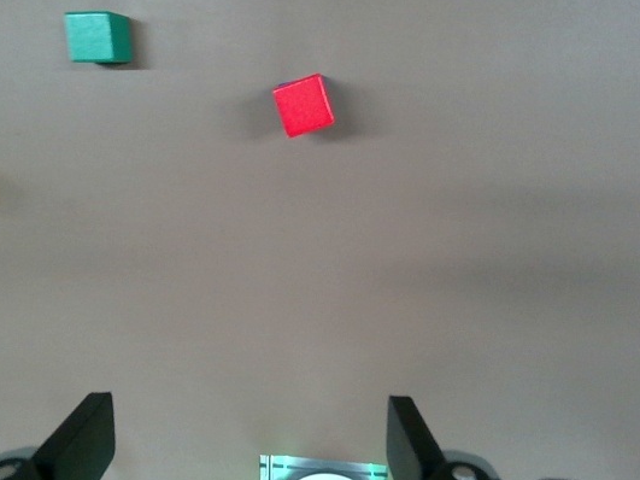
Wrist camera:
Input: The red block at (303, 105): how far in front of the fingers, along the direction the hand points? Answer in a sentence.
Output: Only counting the approach direction, the red block at (303, 105) is forward of the fingertip plane by 34 cm.
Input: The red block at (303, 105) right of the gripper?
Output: Yes.
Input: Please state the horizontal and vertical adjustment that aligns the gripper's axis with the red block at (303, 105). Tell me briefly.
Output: It's 3 cm right and 16 cm up.
